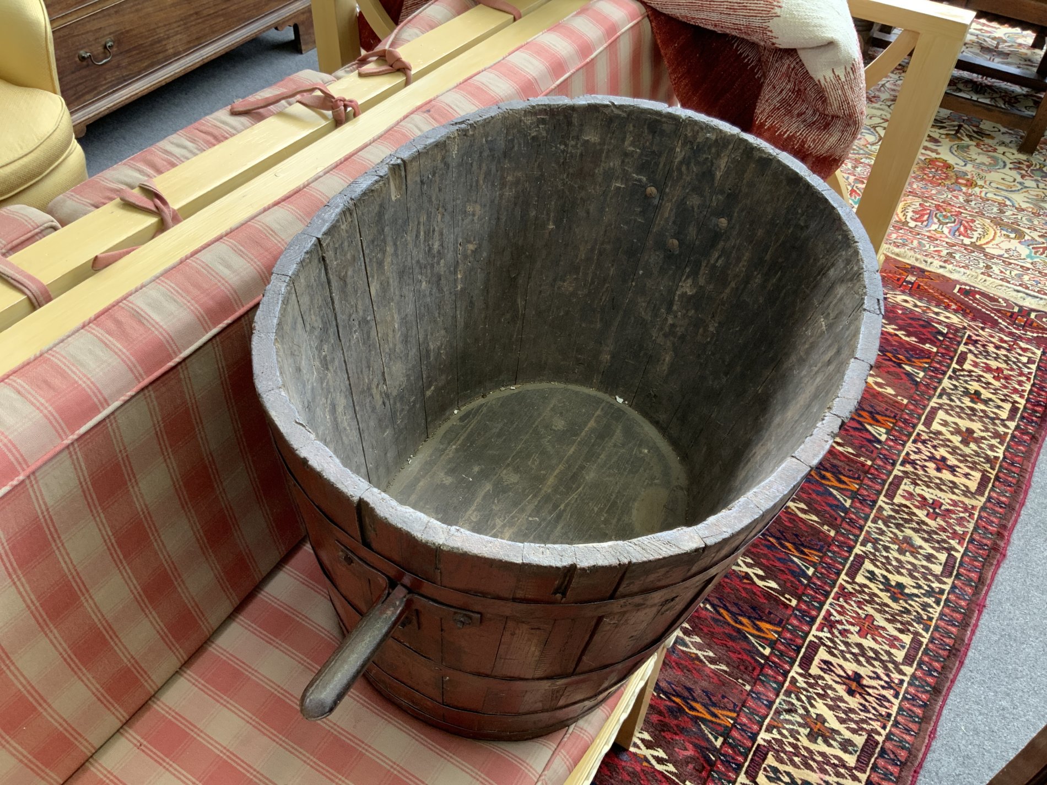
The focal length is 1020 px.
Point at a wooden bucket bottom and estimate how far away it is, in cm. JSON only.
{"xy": [546, 469], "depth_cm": 145.1}
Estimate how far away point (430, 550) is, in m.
0.86
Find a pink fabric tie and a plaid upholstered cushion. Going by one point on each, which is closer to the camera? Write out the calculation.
Pink fabric tie: at (303, 99), depth ≈ 137.3 cm
Plaid upholstered cushion: at (171, 151), depth ≈ 153.6 cm
Comparison: 137.3 < 153.6
Closer to the camera: pink fabric tie
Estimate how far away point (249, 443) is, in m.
1.18
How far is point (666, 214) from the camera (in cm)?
140.9
